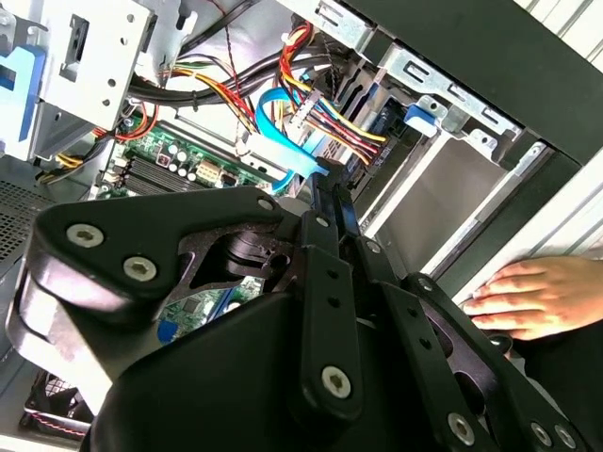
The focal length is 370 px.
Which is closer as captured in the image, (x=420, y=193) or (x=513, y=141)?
(x=513, y=141)

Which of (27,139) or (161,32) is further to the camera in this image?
(161,32)

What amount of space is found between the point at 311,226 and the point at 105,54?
12.7 centimetres

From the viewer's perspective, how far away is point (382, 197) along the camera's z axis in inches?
8.67

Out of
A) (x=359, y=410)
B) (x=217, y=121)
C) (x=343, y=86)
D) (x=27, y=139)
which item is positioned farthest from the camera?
(x=217, y=121)

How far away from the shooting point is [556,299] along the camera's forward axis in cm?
40.6

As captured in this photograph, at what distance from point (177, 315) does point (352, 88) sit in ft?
1.085

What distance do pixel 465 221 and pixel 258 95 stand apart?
18.8cm

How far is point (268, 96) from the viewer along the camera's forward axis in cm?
18.8

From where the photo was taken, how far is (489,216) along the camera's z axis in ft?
0.685

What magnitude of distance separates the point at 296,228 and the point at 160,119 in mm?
262

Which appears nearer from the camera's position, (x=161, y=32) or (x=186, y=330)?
(x=161, y=32)

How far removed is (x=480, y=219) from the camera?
0.693 ft

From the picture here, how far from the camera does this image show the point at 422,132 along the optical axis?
191 millimetres

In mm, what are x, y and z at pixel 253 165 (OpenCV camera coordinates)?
(-44, -57, 358)

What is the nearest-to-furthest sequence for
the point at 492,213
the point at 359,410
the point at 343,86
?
the point at 359,410, the point at 492,213, the point at 343,86

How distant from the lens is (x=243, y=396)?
63 mm

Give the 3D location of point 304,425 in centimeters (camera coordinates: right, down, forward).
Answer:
(0.1, 3.3, 6.1)

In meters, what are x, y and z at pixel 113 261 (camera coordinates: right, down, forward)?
(-0.034, 0.007, 0.068)

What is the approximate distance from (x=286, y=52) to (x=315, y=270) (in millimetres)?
141

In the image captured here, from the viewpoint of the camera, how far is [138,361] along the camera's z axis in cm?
6.2

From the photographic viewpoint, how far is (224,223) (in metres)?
0.097

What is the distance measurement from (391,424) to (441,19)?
0.508 feet
